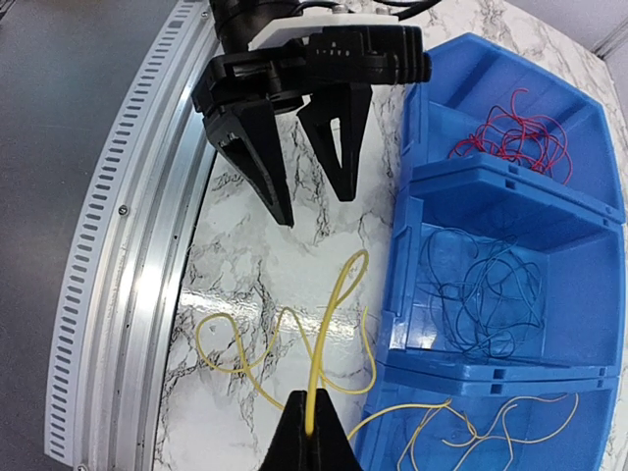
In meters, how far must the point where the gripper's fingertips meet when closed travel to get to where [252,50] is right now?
0.163

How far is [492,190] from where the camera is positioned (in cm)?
23.5

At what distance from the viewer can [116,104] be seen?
32.8cm

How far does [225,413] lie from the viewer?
0.269 metres

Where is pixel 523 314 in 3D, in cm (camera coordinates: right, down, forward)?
(24.5, 9.2, 31.9)

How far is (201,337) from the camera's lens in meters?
0.282

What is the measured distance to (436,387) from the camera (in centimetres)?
20.3

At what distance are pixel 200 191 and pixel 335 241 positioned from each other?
0.138 metres

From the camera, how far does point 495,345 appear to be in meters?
0.308

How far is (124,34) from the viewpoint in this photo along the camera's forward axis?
1.156ft

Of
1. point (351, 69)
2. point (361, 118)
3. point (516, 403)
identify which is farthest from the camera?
point (516, 403)

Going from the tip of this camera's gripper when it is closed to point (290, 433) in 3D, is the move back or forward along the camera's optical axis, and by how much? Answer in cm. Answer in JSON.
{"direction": "back", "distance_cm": 2.4}

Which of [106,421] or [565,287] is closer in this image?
[106,421]

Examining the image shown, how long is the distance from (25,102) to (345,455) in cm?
50.6

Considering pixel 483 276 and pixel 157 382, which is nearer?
pixel 157 382

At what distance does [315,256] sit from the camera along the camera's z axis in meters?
0.312

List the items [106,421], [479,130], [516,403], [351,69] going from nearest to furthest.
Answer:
[351,69] < [106,421] < [516,403] < [479,130]

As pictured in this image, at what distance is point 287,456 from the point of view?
0.200 ft

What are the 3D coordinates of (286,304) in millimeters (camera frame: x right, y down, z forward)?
(-18, 64, 299)

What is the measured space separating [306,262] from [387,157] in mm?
141

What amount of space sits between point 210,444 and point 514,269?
1.193ft

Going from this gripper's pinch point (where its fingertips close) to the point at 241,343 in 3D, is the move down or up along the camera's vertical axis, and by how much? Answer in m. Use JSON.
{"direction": "down", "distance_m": 0.047}

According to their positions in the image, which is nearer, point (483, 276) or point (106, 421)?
point (106, 421)

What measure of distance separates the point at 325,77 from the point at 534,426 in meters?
0.410

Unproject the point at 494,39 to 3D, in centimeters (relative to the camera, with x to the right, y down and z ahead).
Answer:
(30.4, -31.2, 42.8)

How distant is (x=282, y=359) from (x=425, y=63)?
256mm

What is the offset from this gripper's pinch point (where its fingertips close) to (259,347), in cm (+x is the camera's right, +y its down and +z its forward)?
(-4.2, 5.0, 19.3)
